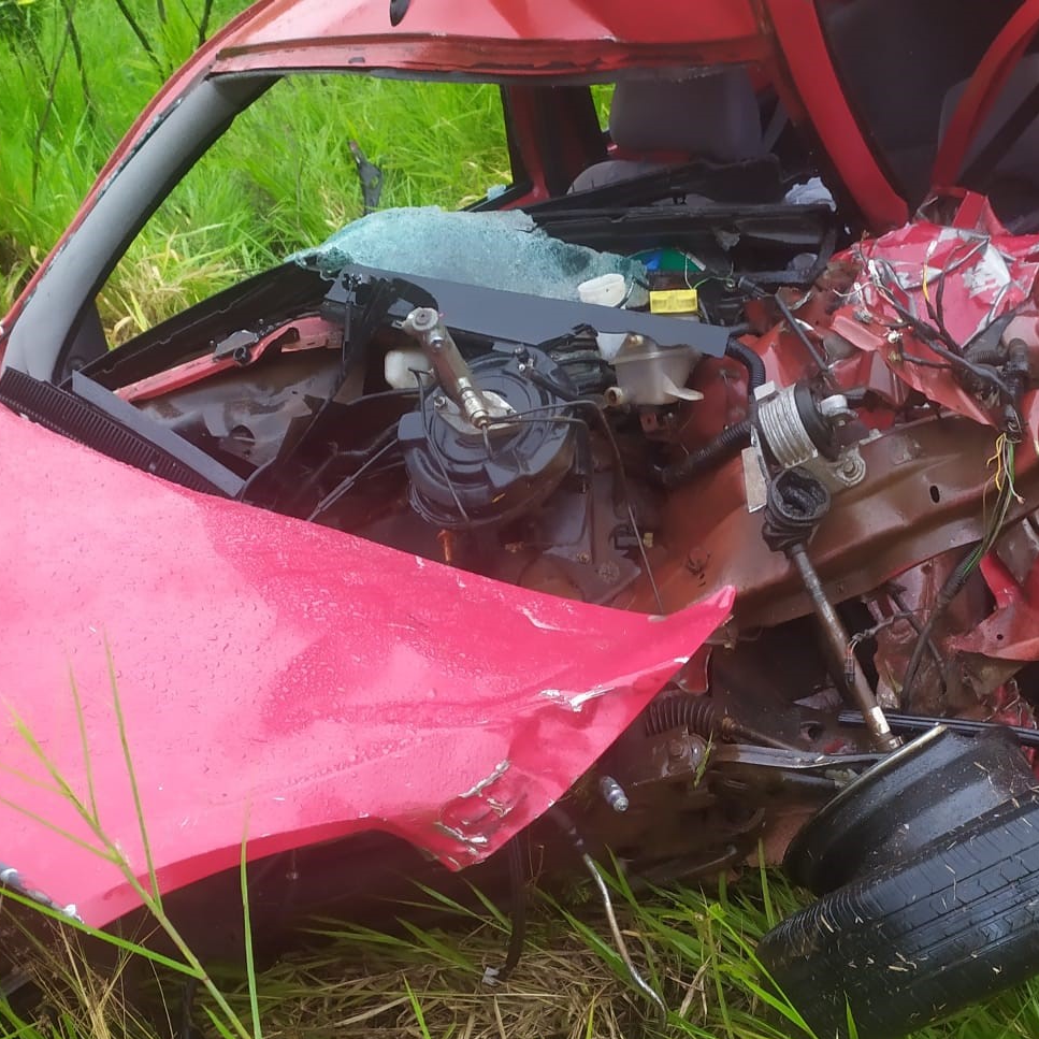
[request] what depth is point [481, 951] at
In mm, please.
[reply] 1983 mm
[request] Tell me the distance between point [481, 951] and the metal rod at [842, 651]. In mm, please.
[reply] 717 mm
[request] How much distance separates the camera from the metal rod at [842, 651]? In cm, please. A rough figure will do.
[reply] 172 cm
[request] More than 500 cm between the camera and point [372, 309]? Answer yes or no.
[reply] no
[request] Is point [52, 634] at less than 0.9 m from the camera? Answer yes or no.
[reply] no
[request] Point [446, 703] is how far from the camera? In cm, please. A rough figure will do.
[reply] 147 cm
